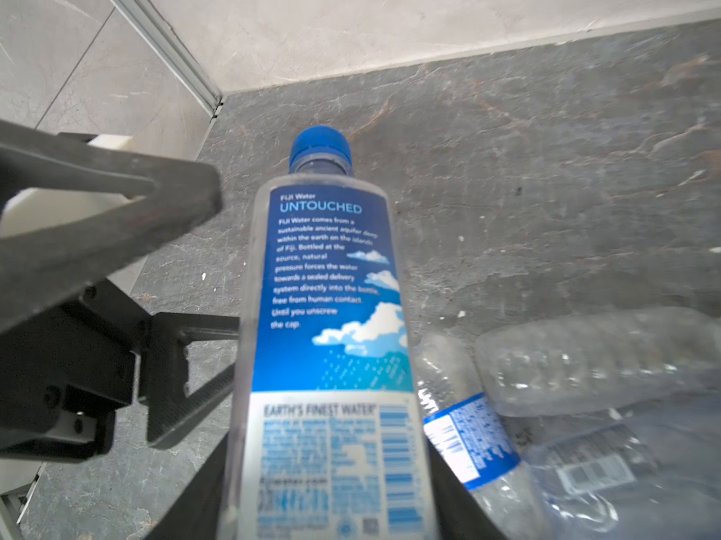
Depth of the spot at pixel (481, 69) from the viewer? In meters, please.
~0.366 meters

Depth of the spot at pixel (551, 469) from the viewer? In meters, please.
~0.184 meters

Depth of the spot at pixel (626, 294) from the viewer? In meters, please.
~0.246 meters

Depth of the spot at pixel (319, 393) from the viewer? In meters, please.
~0.069 meters

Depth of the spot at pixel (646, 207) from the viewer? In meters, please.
~0.263 meters

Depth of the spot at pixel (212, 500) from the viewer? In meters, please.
~0.061 meters

